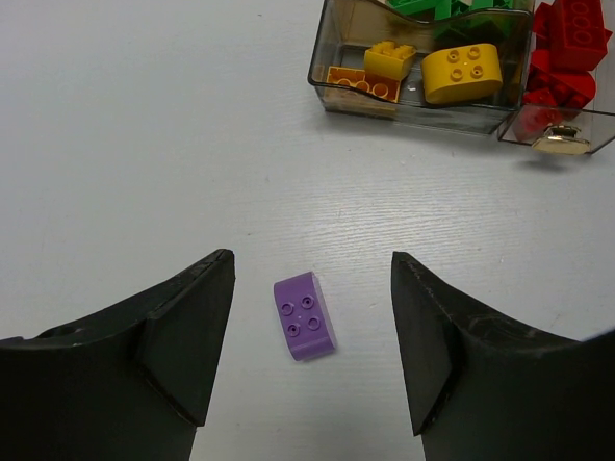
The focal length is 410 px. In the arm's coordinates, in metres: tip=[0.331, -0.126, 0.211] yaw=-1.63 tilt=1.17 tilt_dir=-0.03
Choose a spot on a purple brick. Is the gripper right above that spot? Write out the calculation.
Purple brick: pixel (299, 300)
Spot straight below the gripper: (340, 301)
Gap right in the image ≈ -0.029 m
Gap up in the image ≈ -0.002 m
Image right, in the arm's axes = (cos(yaw), sin(yaw)) = (cos(-1.63), sin(-1.63)) = (-0.059, -0.998)
Image up, in the arm's axes = (-sin(yaw), cos(yaw)) = (0.998, -0.059)
Move = gap right × image right + gap up × image up = -0.029 × (-0.059, -0.998) + (-0.002) × (0.998, -0.059) = (0.000, 0.029) m
Target = tip + move = (0.331, -0.126) + (0.000, 0.029) = (0.331, -0.097) m
Length of the move = √(0.000² + 0.029²) = 0.029 m
Lined up (within 0.02 m)? 0.029 ≥ 0.02, so no
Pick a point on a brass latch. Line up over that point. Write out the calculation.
Brass latch: pixel (560, 138)
Spot straight below the gripper: (340, 301)
Gap right in the image ≈ 0.169 m
Gap up in the image ≈ 0.113 m
Image right, in the arm's axes = (cos(yaw), sin(yaw)) = (cos(-1.63), sin(-1.63)) = (-0.059, -0.998)
Image up, in the arm's axes = (-sin(yaw), cos(yaw)) = (0.998, -0.059)
Move = gap right × image right + gap up × image up = 0.169 × (-0.059, -0.998) + 0.113 × (0.998, -0.059) = (0.103, -0.175) m
Target = tip + move = (0.331, -0.126) + (0.103, -0.175) = (0.434, -0.301) m
Length of the move = √(0.103² + (-0.175)²) = 0.203 m
Lined up before moving (within 0.02 m)? 0.203 ≥ 0.02, so no
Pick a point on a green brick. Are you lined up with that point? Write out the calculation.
Green brick: pixel (424, 0)
Spot straight below the gripper: (340, 301)
Gap right in the image ≈ 0.080 m
Gap up in the image ≈ 0.259 m
Image right, in the arm's axes = (cos(yaw), sin(yaw)) = (cos(-1.63), sin(-1.63)) = (-0.059, -0.998)
Image up, in the arm's axes = (-sin(yaw), cos(yaw)) = (0.998, -0.059)
Move = gap right × image right + gap up × image up = 0.080 × (-0.059, -0.998) + 0.259 × (0.998, -0.059) = (0.254, -0.095) m
Target = tip + move = (0.331, -0.126) + (0.254, -0.095) = (0.585, -0.221) m
Length of the move = √(0.254² + (-0.095)²) = 0.271 m
Lined up (within 0.02 m)? 0.271 ≥ 0.02, so no
